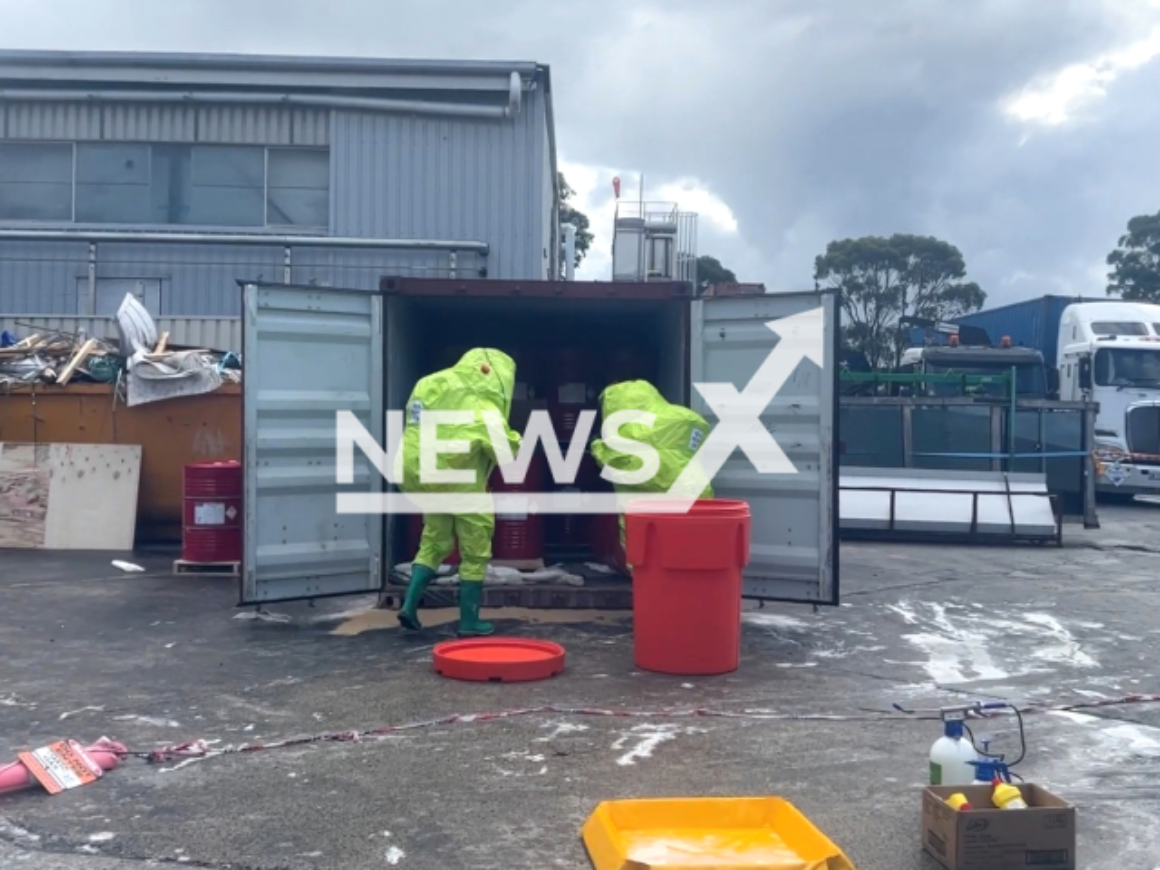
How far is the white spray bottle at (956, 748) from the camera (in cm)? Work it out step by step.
Endpoints: (953, 718), (953, 785)
Physical span ~ 25.0 cm
Apparent span = 785 - 718 = 67 px
Focal length ~ 1240 px
Depth = focal length * physical span / apparent span = 1240 * 25.0 / 67 = 462.7 cm
